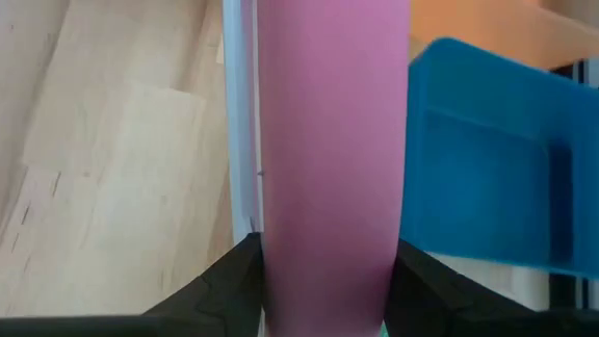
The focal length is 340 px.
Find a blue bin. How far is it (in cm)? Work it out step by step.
Location: (513, 188)
Edges: (503, 262), (531, 68)
Size in the image = √((531 - 503)² + (262 - 68)²) = 196 px
Actual size ≈ 14.4 cm
Distance = focal length · actual size / size in the image = 340 · 14.4 / 196 = 25.0 cm
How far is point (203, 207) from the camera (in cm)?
21.2
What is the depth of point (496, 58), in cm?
20.4
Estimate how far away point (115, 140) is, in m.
0.20
